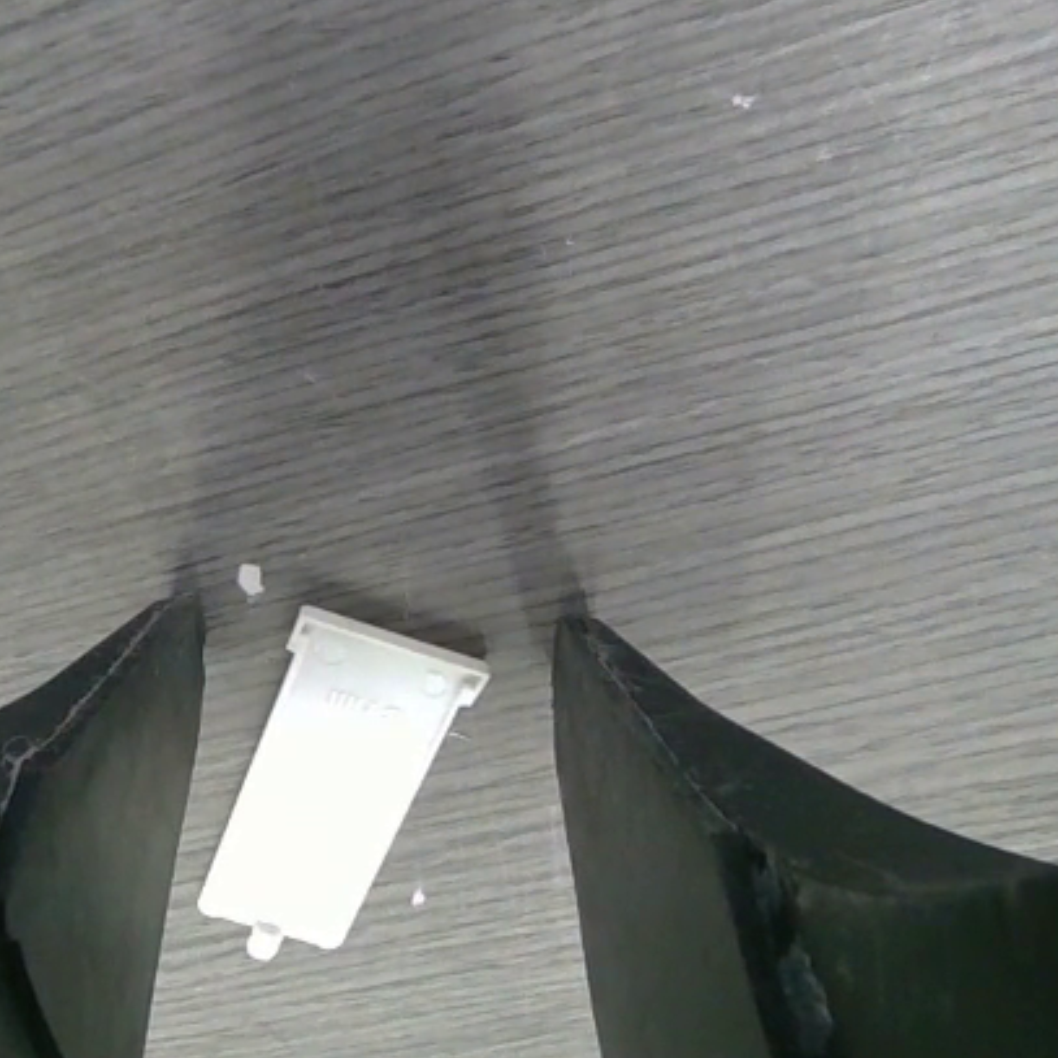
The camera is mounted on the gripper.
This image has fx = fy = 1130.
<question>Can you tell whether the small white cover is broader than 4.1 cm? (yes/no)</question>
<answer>No</answer>
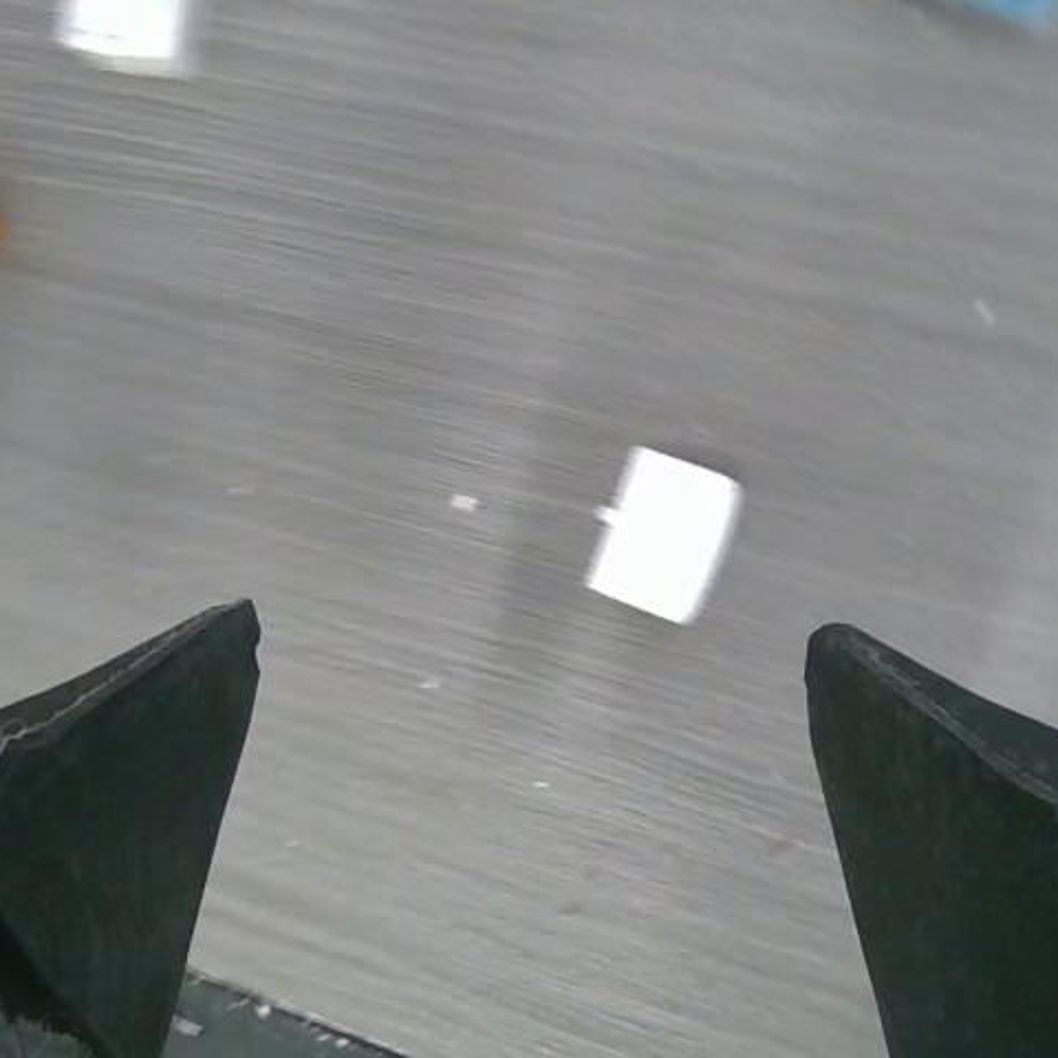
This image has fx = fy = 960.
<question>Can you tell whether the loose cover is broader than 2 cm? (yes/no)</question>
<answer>Yes</answer>
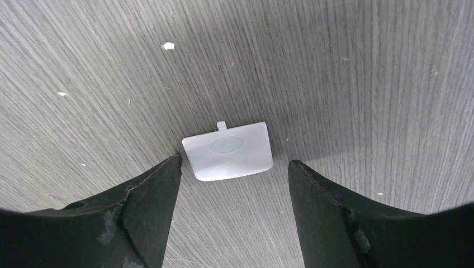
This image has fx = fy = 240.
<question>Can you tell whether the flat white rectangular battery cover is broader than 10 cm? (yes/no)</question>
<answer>No</answer>
